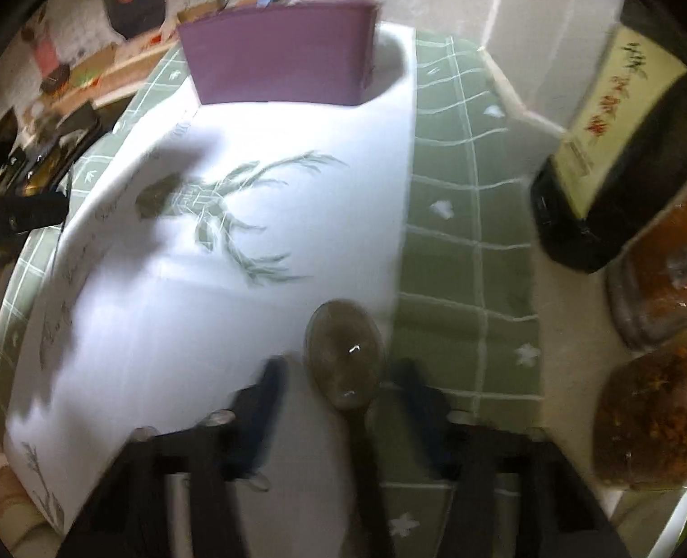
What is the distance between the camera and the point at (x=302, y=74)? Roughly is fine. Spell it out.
nineteen centimetres

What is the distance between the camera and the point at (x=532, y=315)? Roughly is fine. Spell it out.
thirteen centimetres

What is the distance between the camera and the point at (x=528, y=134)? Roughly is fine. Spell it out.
sixteen centimetres

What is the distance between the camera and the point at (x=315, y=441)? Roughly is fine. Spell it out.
eleven centimetres

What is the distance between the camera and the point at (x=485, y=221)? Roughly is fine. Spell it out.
sixteen centimetres

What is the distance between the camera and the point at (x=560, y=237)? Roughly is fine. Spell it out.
fourteen centimetres

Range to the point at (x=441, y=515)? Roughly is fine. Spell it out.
nine centimetres

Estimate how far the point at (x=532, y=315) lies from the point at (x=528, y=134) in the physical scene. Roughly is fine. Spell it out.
fourteen centimetres

